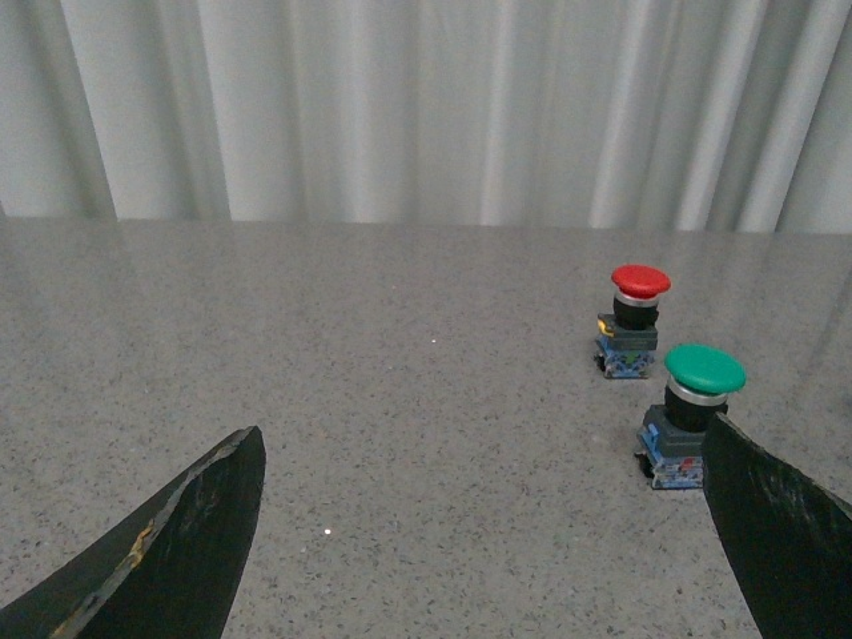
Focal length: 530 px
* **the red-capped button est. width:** 0.037 metres.
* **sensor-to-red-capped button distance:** 0.357 metres.
